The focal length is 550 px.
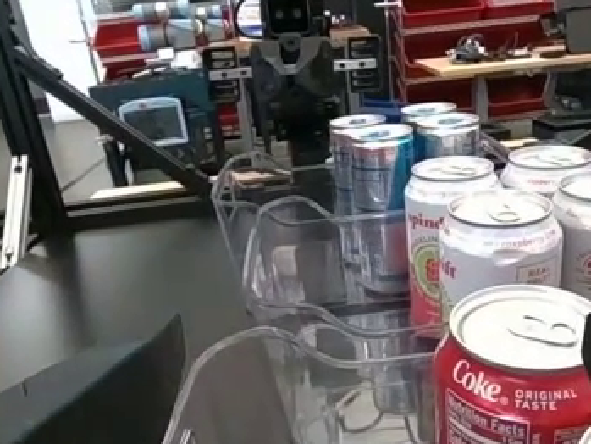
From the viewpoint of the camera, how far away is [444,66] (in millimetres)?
3095

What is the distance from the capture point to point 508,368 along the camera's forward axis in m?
0.166

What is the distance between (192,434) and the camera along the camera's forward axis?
0.203 metres

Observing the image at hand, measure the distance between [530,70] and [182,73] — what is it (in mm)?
1745

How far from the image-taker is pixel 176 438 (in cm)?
18.8

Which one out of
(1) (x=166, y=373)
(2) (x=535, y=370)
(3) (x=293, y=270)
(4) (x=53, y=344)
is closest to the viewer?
(1) (x=166, y=373)

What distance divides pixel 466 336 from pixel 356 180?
26.9 centimetres

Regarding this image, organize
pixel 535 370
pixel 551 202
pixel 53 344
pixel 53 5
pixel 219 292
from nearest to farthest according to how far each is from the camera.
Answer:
pixel 535 370 < pixel 551 202 < pixel 53 344 < pixel 219 292 < pixel 53 5

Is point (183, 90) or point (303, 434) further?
point (183, 90)

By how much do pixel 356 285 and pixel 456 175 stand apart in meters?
0.146

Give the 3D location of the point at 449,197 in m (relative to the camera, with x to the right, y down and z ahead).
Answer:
(0.097, -0.015, 0.340)

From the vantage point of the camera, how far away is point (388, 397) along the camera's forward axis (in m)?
0.341

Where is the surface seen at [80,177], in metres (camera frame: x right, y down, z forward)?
(-1.475, -0.307, 3.903)

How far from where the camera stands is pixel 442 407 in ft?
0.618

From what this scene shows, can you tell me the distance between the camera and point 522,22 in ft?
10.667

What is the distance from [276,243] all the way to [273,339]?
17.2 centimetres

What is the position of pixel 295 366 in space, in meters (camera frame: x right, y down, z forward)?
(0.000, 0.069, 0.259)

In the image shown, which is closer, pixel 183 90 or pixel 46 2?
pixel 183 90

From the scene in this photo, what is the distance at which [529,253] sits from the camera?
0.262m

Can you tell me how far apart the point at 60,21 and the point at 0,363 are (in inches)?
172.93

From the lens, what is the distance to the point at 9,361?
457 mm

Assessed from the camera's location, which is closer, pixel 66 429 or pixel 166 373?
pixel 66 429

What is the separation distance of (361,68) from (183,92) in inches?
89.93
